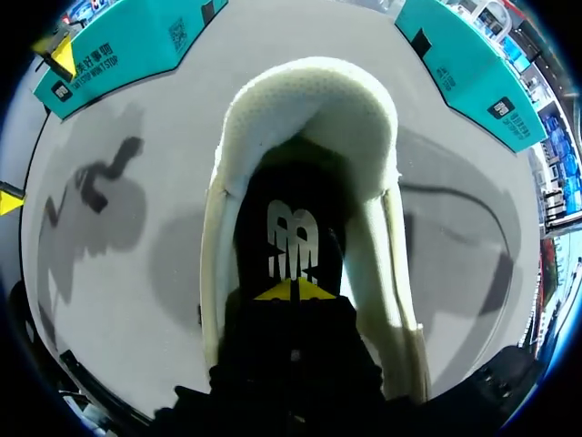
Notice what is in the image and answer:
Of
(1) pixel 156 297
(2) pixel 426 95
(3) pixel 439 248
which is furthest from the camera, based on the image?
(2) pixel 426 95

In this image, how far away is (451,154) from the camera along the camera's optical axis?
182 mm

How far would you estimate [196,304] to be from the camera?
129 mm

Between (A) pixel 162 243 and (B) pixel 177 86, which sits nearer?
(A) pixel 162 243

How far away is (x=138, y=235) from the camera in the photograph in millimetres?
132

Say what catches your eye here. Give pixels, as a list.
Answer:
- shoe [309, 119]
- black insole [291, 209]

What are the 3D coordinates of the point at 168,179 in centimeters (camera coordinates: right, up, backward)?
(-11.2, 2.7, -14.4)

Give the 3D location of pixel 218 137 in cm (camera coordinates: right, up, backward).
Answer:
(-6.8, 6.4, -15.5)

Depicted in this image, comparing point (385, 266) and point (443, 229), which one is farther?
point (443, 229)

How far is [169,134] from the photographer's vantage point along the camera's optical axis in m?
0.151

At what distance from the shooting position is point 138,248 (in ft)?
0.427

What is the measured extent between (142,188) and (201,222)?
2.98 inches

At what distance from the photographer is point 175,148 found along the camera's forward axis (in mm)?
149

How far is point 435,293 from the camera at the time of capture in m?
0.150

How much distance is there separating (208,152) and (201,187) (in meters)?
0.032

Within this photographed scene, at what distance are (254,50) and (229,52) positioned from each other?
0.033m

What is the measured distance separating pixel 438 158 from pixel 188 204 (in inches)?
10.50

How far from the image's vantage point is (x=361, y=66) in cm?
19.1
